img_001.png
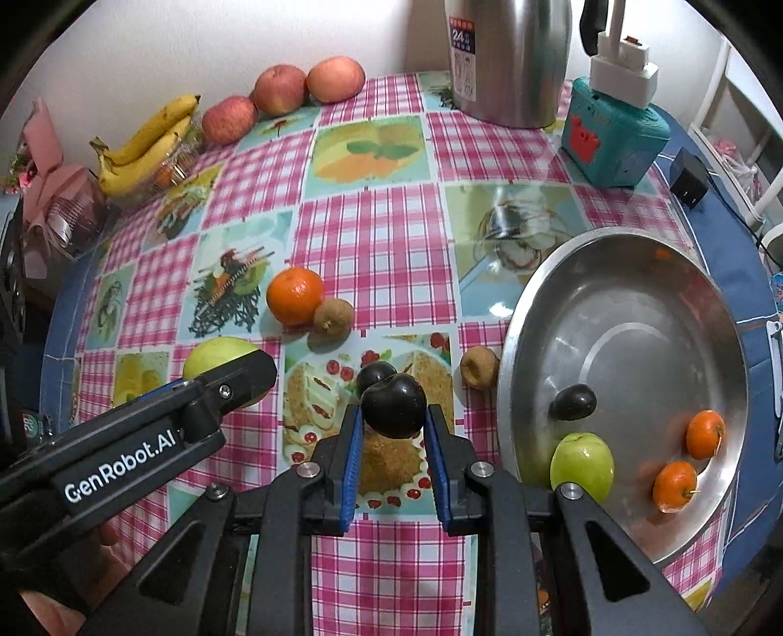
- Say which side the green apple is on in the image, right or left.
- right
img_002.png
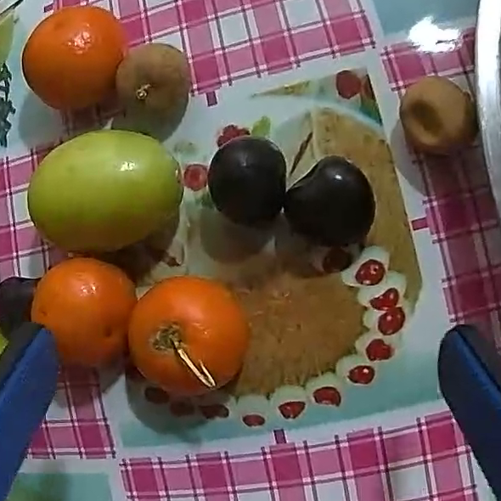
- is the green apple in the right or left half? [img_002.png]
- left
